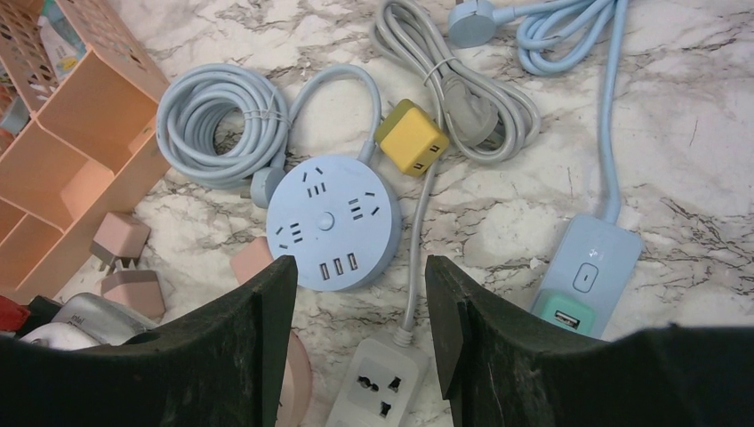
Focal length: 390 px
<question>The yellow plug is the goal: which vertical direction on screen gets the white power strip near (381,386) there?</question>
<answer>up</answer>
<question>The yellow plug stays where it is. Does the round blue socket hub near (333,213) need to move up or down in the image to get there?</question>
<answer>up</answer>
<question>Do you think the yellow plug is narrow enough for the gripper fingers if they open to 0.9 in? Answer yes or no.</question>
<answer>no</answer>
